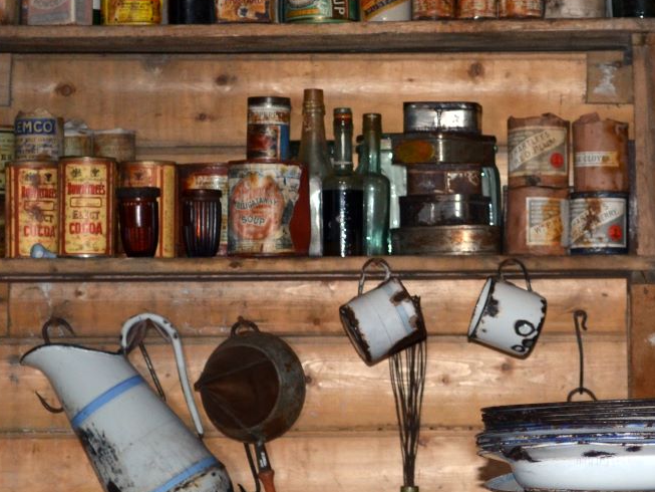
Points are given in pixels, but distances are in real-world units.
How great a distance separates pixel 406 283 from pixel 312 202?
0.22m

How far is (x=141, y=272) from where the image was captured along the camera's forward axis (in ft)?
6.25

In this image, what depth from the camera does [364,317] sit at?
1.91 m

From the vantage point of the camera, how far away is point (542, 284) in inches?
81.0

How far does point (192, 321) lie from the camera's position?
83.6 inches

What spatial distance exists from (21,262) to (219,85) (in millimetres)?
412

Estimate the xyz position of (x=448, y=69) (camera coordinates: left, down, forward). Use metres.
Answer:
(-0.18, -0.26, 2.09)

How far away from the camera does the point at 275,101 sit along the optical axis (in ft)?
6.36

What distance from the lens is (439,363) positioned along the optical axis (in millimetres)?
2072

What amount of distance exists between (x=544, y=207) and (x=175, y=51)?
0.58 m

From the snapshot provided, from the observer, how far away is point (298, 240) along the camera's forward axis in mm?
1903

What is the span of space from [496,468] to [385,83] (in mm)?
574

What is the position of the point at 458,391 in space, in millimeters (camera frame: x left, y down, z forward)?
(-188, 208, 2066)

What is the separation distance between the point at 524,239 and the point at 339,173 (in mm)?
271

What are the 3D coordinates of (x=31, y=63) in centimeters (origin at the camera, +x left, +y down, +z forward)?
(42, -26, 216)

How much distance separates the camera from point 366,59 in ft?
6.86

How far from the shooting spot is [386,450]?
2.08 metres

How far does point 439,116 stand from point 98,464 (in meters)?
0.64
